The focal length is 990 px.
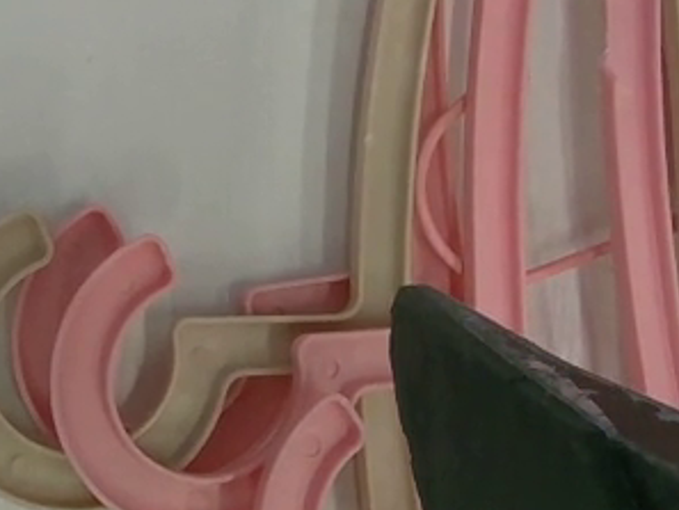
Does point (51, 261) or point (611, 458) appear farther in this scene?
point (51, 261)

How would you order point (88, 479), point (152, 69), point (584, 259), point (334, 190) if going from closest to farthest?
point (88, 479) < point (152, 69) < point (334, 190) < point (584, 259)

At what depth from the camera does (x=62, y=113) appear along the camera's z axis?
0.258m

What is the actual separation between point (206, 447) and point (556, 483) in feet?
0.567

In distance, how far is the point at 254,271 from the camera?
0.279 metres

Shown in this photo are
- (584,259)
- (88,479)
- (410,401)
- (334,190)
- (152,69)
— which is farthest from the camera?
(584,259)

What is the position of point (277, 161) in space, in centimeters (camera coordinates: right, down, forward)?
(-1.8, -2.7, 28.3)

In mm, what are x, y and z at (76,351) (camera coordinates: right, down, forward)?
(-66, 24, 243)

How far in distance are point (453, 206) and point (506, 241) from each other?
0.018 m

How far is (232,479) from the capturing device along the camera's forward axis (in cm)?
25.3

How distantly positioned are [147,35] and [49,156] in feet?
0.147

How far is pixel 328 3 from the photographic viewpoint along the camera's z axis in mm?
293

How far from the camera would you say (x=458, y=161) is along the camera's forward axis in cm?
29.5

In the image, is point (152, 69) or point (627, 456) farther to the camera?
point (152, 69)

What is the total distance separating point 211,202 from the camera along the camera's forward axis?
0.900 ft

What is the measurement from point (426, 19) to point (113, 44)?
90mm

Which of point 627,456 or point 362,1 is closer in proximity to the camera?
point 627,456

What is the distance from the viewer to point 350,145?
29.3 cm

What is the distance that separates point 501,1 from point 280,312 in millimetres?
107

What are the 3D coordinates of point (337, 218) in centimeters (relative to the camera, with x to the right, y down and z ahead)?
(-0.2, -1.1, 29.0)

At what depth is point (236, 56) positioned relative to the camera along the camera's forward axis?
0.918 ft

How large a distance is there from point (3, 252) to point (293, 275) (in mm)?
83

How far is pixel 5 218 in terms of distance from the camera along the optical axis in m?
0.245
